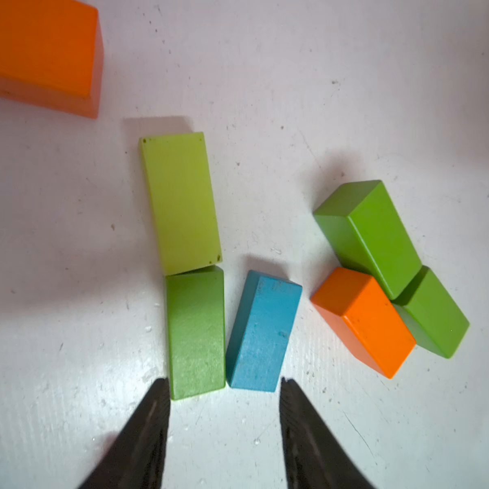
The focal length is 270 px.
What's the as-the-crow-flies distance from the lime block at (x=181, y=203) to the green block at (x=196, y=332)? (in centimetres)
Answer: The distance is about 6.1 cm.
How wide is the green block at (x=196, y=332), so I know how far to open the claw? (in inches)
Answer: roughly 1.2 in
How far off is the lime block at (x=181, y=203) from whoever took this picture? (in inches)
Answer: 5.1 in or so.
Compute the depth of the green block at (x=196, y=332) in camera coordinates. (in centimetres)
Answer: I'd say 13.9 cm.
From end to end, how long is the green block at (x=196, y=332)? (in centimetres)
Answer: Looks like 6.1 cm.
